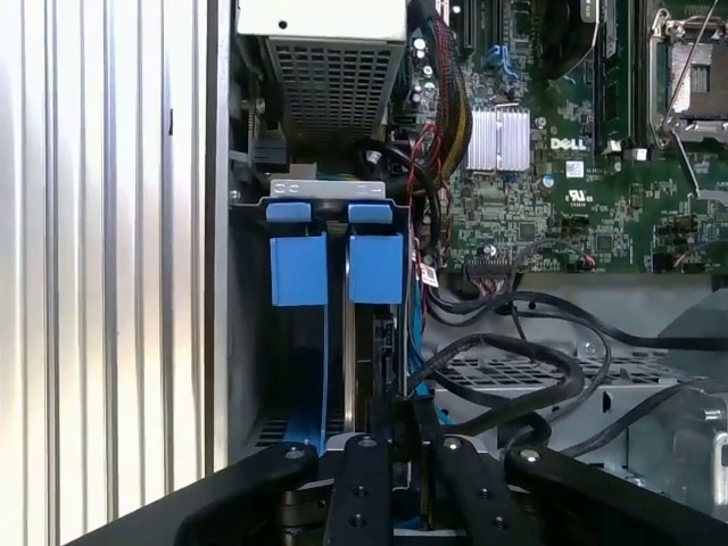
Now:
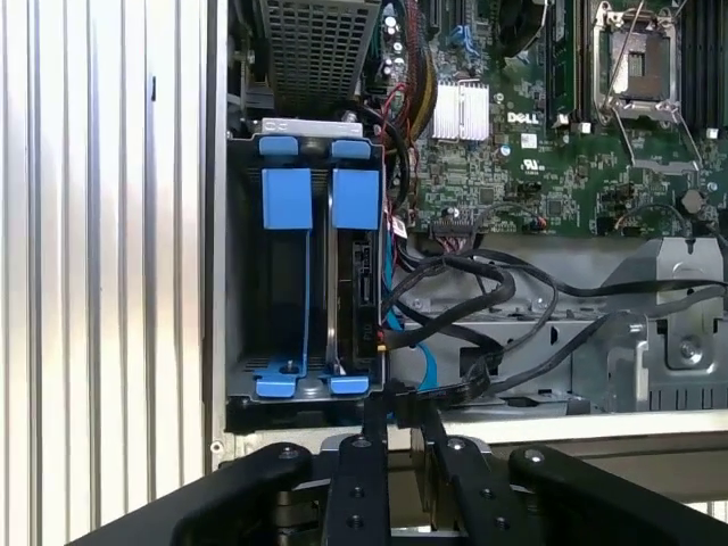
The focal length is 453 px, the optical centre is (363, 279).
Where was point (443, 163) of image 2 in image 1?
[478, 196]
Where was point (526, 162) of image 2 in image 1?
[571, 192]
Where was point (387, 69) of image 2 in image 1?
[416, 97]
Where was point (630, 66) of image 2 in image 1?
[693, 81]
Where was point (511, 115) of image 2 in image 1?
[554, 141]
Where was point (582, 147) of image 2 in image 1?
[636, 174]
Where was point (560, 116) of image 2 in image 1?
[611, 142]
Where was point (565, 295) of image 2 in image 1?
[617, 341]
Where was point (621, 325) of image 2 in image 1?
[693, 406]
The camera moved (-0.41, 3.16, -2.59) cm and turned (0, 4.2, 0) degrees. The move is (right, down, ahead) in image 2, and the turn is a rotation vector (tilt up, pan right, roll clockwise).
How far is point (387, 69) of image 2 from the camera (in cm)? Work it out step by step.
Same point in image 1: (416, 97)
Lens distortion: small
Without the rotation = (416, 97) rotated by (0, -4.2, 0) degrees = (383, 98)
Parallax in y = 98 − 69 = 29 px
Pixels from centre = 98 − 279 = -181 px
Depth = (focal length × move down − pixels from centre × move ahead) / parallax = (453 × 3.16 − (-181) × (-2.59)) / 29 = (1431.48 − 468.79) / 29 = 962.69 / 29 = 33.2 cm
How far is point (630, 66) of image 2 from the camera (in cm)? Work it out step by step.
Same point in image 1: (693, 81)
Lens distortion: small
Without the rotation = (693, 81) rotated by (0, -4.2, 0) degrees = (645, 91)
Parallax in y = 91 − 66 = 25 px
Pixels from centre = 91 − 279 = -188 px
Depth = (focal length × move down − pixels from centre × move ahead) / parallax = (453 × 3.16 − (-188) × (-2.59)) / 25 = (1431.48 − 486.92) / 25 = 944.56 / 25 = 37.8 cm
